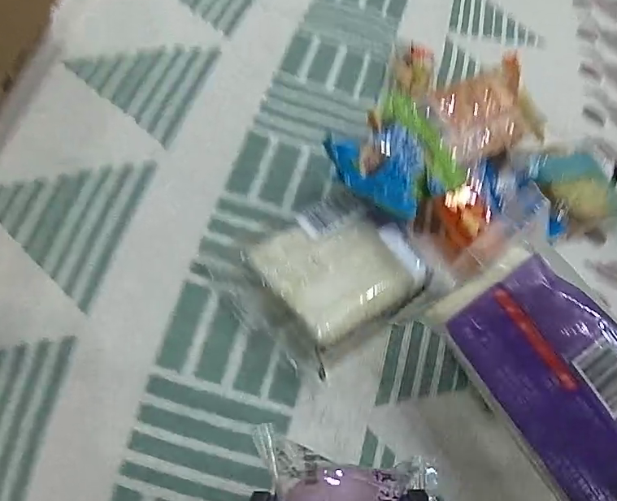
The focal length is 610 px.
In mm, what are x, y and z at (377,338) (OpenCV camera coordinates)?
(27, 34, 233)

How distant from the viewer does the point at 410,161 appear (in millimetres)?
232

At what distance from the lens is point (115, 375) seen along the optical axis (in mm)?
202

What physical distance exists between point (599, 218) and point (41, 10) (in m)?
0.287

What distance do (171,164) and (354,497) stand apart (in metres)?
0.168

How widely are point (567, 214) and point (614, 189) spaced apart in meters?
0.043

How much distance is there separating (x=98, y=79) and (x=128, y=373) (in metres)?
0.142

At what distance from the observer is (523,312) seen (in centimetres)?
18.2

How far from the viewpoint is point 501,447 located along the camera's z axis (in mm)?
223

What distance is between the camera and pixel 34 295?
0.207 m

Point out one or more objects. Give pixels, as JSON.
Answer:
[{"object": "pale clear-wrapped block", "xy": [331, 277]}]

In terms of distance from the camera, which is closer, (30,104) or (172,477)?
(172,477)

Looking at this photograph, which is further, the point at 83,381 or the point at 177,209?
the point at 177,209

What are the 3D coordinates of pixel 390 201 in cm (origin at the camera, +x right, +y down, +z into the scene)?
(3.0, -1.9, 22.5)

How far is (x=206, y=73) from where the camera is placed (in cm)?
28.1

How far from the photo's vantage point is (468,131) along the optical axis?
266 mm

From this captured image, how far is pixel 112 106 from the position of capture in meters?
0.258

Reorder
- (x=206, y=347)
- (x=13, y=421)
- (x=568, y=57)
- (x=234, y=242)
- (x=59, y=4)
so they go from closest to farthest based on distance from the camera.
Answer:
(x=13, y=421) < (x=206, y=347) < (x=234, y=242) < (x=59, y=4) < (x=568, y=57)
